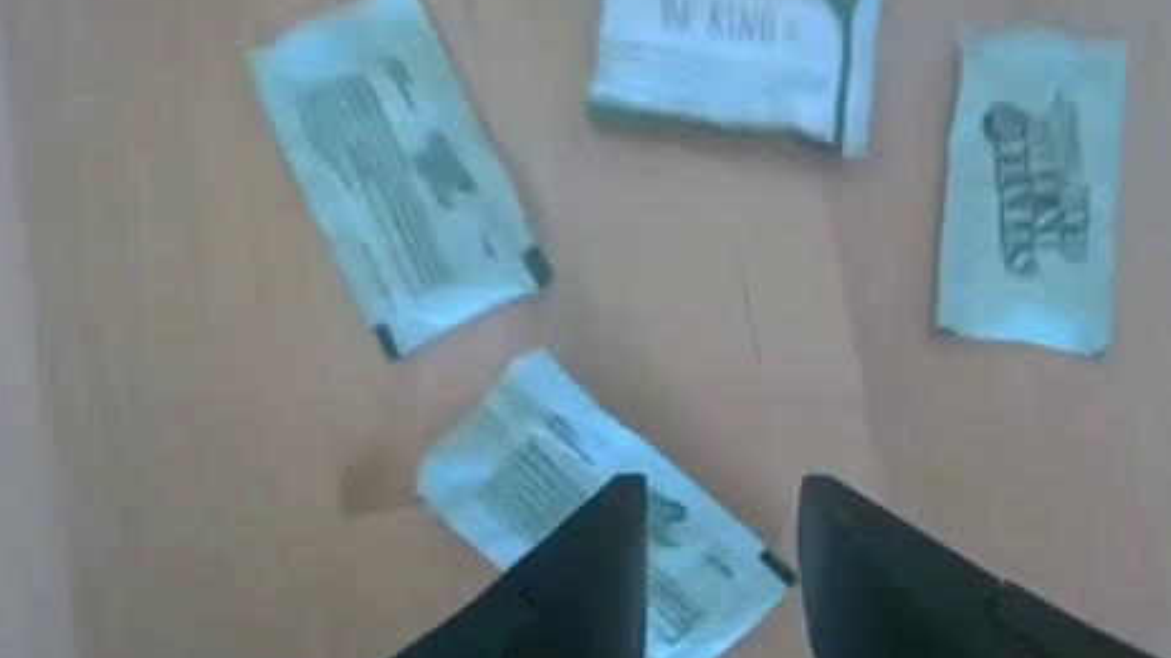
which way does the green packet at pixel x=737, y=26 need to move to get to the Truvia packet at pixel x=383, y=137? left or right? Answer in JSON.
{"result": "left"}
In image coordinates, must the green packet at pixel x=737, y=26 move up or down to reach the Truvia packet at pixel x=383, y=137? Answer in JSON.
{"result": "down"}
Would a 7 cm gap between the fingers be wide enough for the Truvia packet at pixel x=383, y=137? Answer in JSON.
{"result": true}
